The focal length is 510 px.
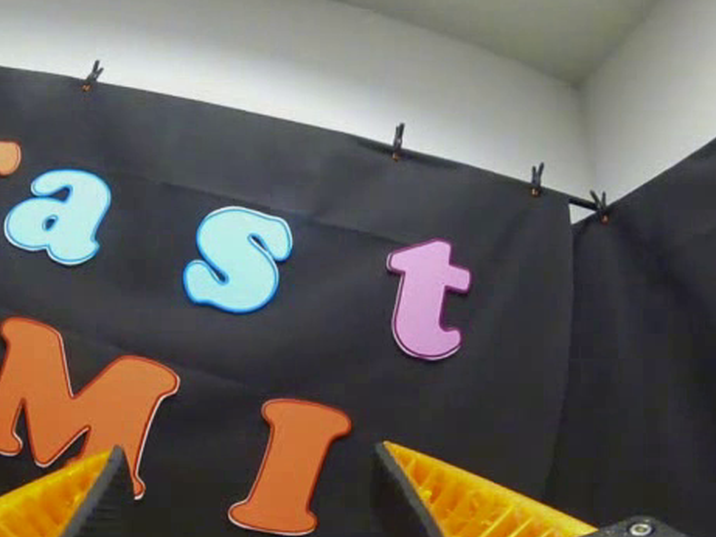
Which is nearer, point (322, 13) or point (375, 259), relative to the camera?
point (375, 259)

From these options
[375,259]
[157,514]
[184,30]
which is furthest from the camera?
[184,30]

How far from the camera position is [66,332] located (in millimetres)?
769

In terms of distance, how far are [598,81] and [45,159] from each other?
2.568m

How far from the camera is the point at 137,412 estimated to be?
75.4 cm

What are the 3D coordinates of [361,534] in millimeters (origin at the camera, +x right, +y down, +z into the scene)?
(34, 534, 771)

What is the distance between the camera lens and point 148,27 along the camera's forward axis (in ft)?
6.275

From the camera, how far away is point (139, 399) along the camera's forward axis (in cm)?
76.4

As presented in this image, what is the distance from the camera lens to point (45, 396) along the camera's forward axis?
0.715 meters

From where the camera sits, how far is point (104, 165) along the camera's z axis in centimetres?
93.4

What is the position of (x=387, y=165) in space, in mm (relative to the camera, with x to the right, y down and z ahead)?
(71, -258, 1093)

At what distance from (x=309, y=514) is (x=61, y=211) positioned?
810 mm

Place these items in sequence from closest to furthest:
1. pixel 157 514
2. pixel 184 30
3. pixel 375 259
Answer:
1. pixel 157 514
2. pixel 375 259
3. pixel 184 30

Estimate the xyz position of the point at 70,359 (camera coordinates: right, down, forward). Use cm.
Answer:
(-49.1, 19.2, 75.4)

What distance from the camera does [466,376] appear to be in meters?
0.923

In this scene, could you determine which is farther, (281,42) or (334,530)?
(281,42)

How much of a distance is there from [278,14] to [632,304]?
217.0 centimetres

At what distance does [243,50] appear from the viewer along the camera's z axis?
6.607 ft

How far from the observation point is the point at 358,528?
0.774 meters

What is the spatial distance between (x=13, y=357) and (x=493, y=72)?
2519 mm

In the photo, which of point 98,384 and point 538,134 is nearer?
point 98,384

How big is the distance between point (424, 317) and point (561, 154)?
1.732 metres

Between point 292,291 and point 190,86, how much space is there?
4.690ft
